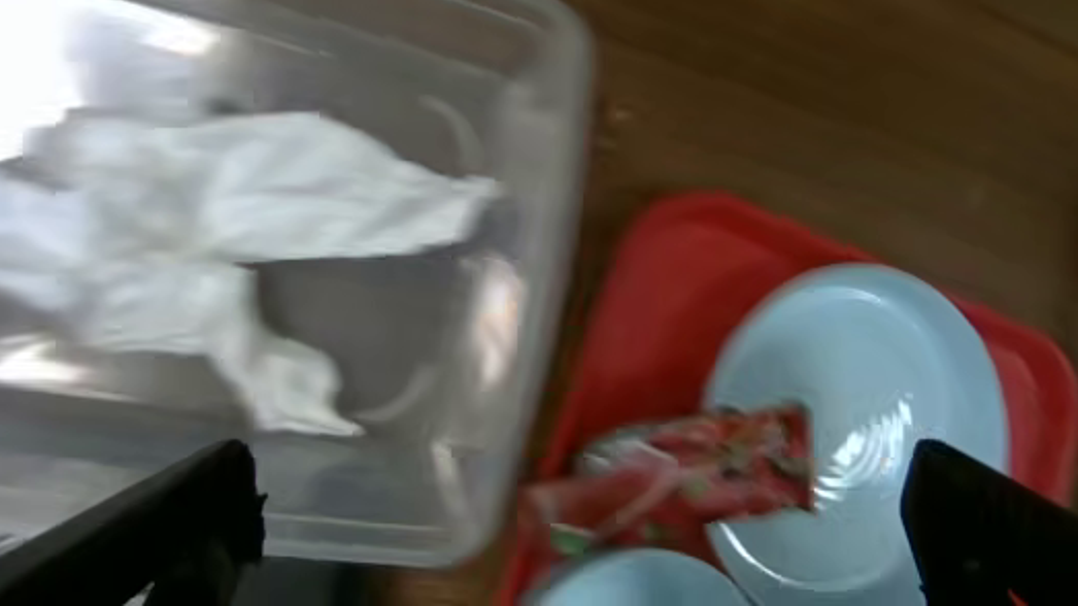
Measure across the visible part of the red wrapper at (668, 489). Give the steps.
True span: about 13.4 cm
Endpoints: (522, 522), (810, 459)
Apparent span = sqrt((810 - 522)^2 + (522 - 459)^2) = 295 px
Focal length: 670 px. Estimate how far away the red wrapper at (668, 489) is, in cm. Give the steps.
Distance = focal length * true span / apparent span = 670 * 13.4 / 295 = 30.4 cm
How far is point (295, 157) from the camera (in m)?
0.240
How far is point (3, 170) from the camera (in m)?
0.223
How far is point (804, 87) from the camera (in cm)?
36.1
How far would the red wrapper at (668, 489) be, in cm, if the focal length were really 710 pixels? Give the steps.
Distance = focal length * true span / apparent span = 710 * 13.4 / 295 = 32.3 cm
